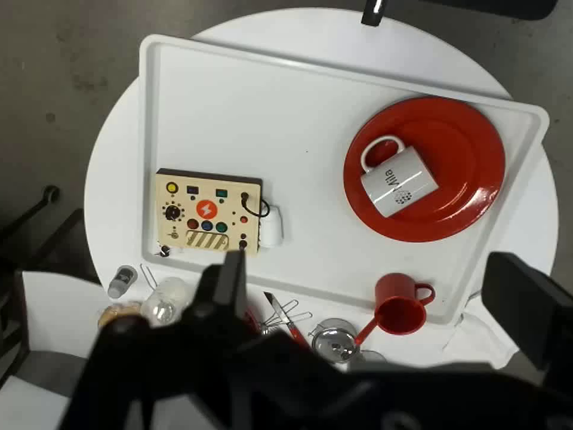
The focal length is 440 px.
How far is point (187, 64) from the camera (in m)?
0.733
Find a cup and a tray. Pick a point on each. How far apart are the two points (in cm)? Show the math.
Cup: pixel (397, 183), depth: about 68.7 cm
Tray: pixel (257, 115), depth: about 75.4 cm
Gap in the image plane: about 25.4 cm
Depth gap = 75.4 - 68.7 = 6.7 cm
Total distance = sqrt(gap in the image plane^2 + depth gap^2) = sqrt(25.4^2 + 6.7^2) = 26.3 cm
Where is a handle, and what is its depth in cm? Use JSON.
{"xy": [390, 136], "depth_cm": 71.2}
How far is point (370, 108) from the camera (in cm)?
72.1
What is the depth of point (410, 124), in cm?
71.4
